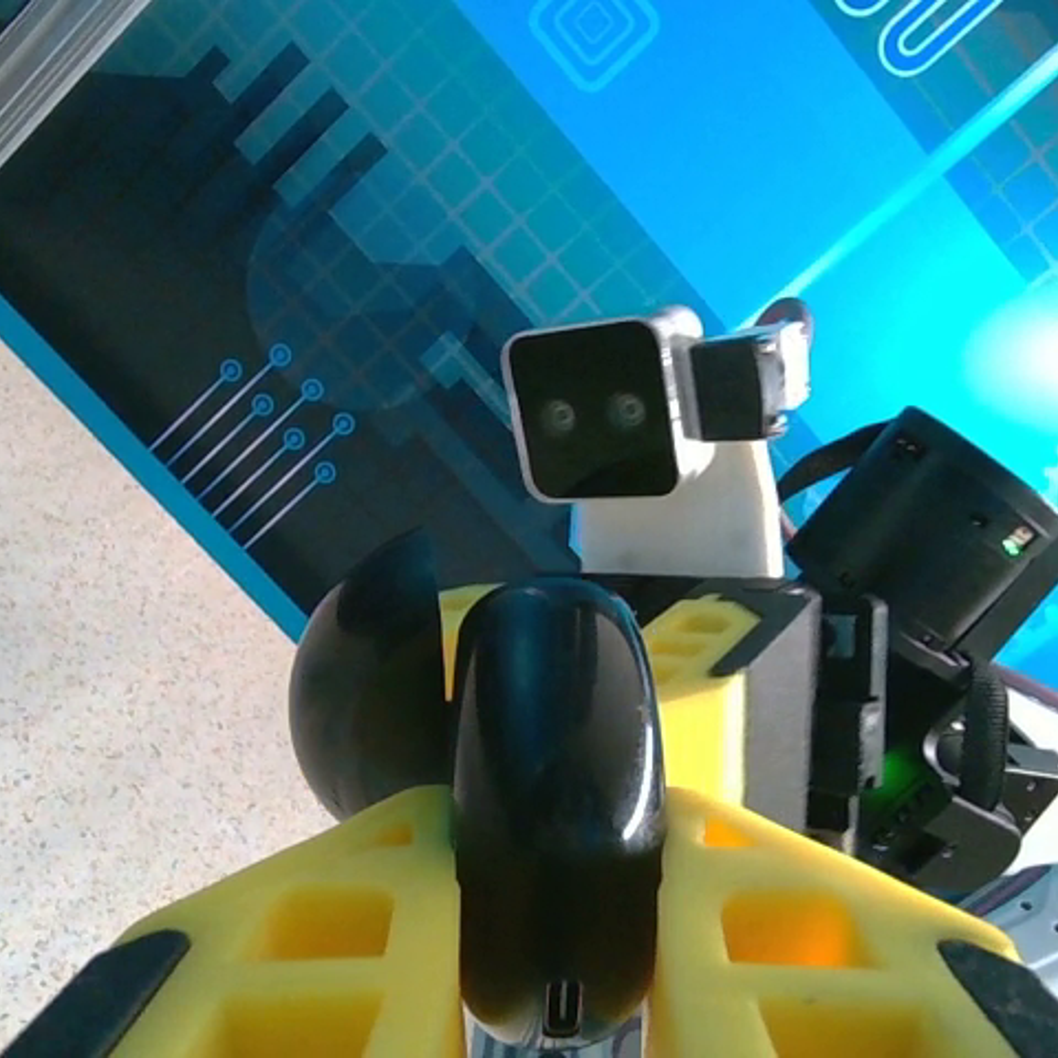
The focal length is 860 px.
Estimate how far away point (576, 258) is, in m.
0.657
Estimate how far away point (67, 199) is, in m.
0.665
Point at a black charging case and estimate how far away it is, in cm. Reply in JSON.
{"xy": [556, 772], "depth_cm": 7.2}
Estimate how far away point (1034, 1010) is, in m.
0.054
